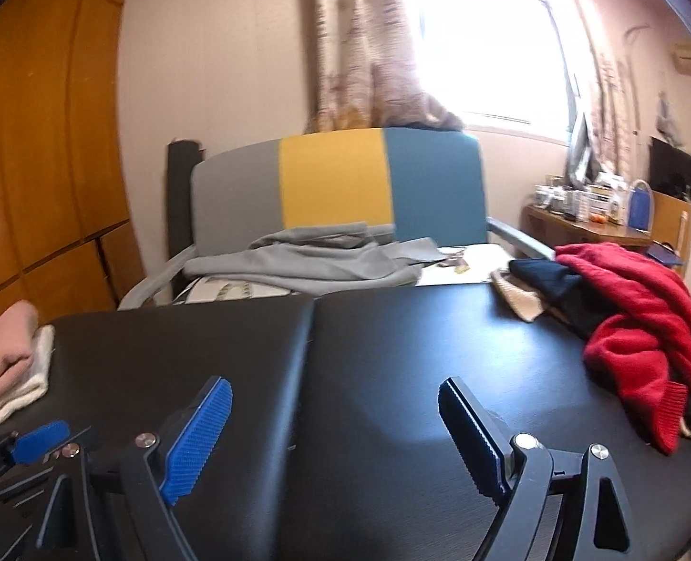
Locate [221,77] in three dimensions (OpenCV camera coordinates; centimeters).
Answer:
(-56.7, -97.4, 106.5)

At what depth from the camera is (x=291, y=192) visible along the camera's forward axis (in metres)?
0.982

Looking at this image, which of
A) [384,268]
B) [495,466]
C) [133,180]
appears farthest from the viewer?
[133,180]

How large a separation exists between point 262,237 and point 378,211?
441 mm

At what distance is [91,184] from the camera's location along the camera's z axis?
90.7cm

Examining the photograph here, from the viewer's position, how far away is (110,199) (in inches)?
41.13

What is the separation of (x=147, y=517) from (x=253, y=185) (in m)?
1.117

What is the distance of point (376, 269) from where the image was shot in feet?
2.743

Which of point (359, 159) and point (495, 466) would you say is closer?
point (495, 466)

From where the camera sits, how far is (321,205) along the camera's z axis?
96.5cm

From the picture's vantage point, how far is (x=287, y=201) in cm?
99.2

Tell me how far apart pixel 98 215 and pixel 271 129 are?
0.888m

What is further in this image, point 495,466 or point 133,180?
point 133,180

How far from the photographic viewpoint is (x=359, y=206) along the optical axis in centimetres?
93.8

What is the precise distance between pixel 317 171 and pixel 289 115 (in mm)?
422

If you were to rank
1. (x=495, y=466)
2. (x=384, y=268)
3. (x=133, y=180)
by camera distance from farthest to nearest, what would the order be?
(x=133, y=180)
(x=384, y=268)
(x=495, y=466)

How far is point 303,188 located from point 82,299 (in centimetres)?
103.5

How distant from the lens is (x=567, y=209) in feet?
3.374

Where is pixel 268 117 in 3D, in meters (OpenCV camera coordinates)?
(-0.329, -0.727, 1.135)

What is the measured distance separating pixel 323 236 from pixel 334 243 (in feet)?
0.157

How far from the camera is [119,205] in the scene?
110.4 centimetres

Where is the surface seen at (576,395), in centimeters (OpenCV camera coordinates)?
(28.2, 13.3, 25.6)
